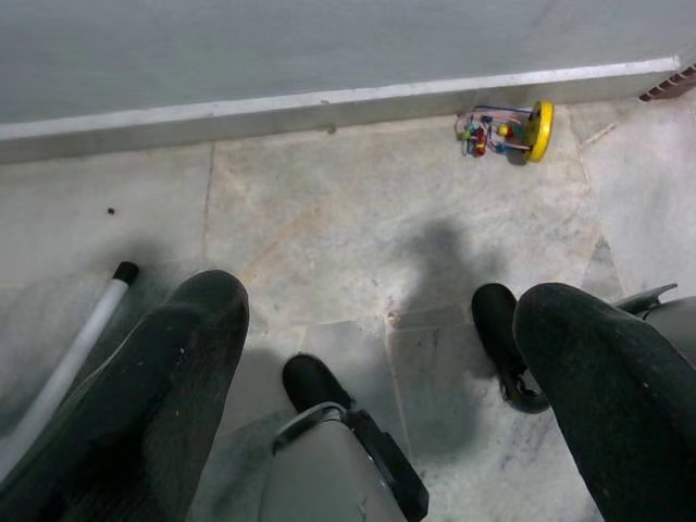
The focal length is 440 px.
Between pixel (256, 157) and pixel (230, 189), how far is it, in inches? About 2.4 inches.
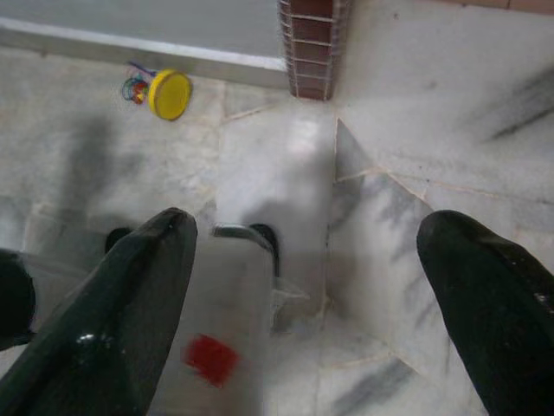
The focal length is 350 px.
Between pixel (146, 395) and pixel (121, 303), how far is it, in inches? About 0.9 inches.
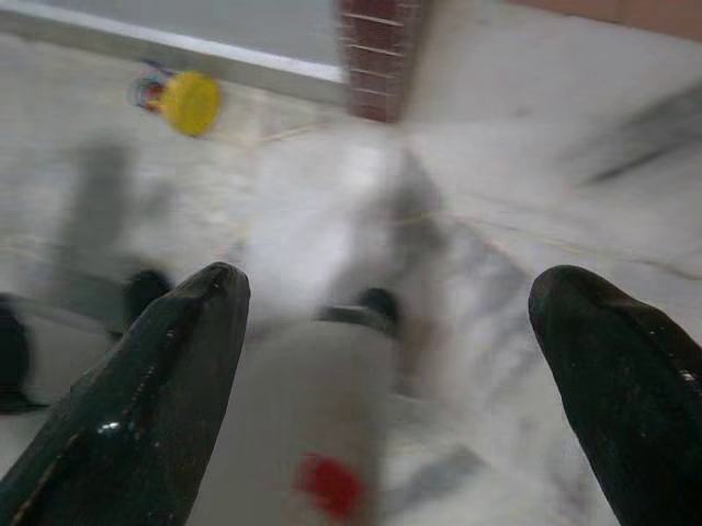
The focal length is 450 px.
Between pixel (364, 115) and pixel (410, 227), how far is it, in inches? About 6.6 inches.
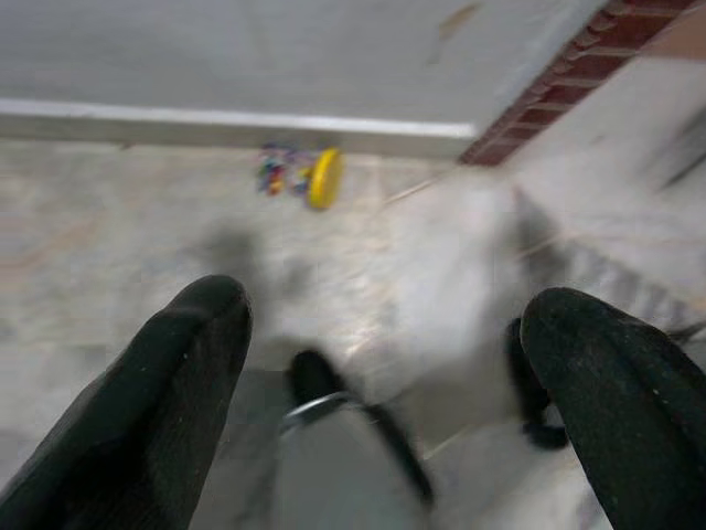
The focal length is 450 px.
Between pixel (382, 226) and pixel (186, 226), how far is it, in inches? About 11.2 inches.
